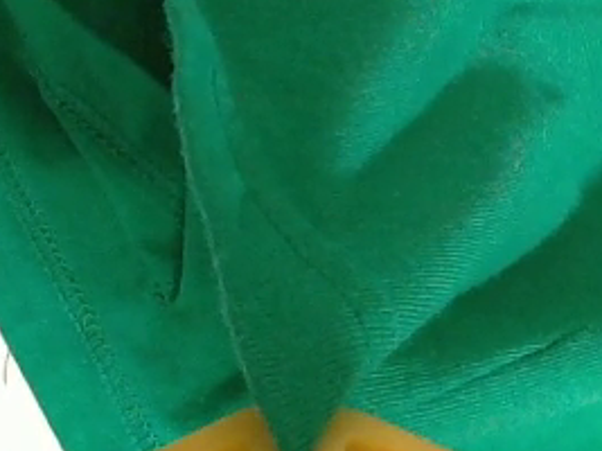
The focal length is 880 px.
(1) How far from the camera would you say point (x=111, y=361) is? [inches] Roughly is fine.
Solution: Roughly 8 in.
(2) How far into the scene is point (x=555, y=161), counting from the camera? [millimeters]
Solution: Roughly 229 mm from the viewpoint.
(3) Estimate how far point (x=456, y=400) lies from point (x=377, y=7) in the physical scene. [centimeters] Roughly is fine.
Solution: I get 9 cm.
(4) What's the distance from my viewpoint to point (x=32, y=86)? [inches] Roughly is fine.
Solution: About 7 in from the camera.
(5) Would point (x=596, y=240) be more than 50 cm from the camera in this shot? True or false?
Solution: False.
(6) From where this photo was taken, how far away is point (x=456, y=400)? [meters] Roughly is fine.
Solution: Its depth is about 0.20 m.
